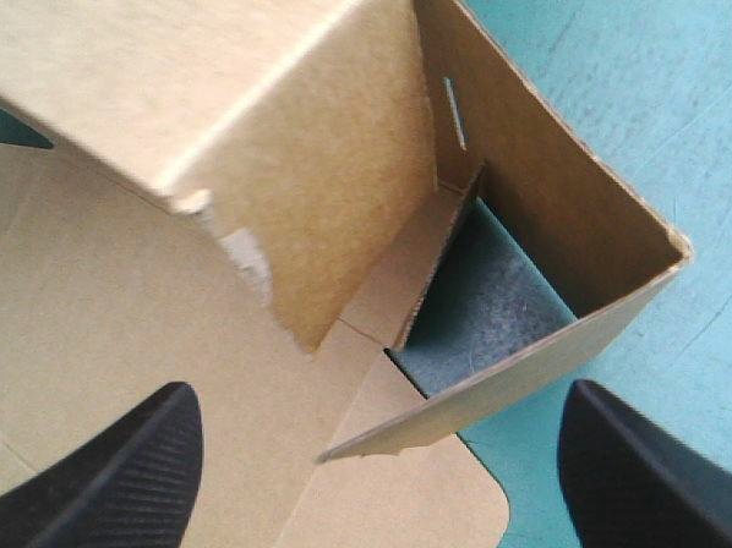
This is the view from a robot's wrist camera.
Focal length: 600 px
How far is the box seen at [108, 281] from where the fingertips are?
0.317 meters
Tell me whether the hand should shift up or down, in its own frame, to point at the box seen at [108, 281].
down
